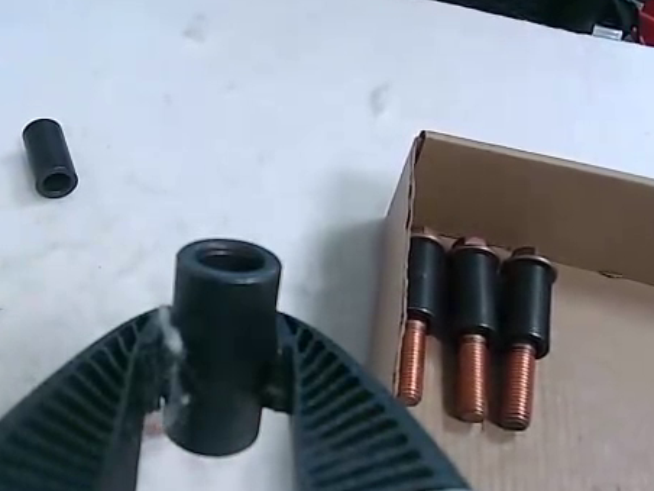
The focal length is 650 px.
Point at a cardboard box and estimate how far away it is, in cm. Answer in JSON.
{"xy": [599, 441], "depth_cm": 22.7}
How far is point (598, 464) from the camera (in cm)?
22.1
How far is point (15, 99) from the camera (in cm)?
31.9
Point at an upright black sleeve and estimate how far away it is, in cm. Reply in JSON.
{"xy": [227, 294], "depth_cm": 11.9}
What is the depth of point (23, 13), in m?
0.37
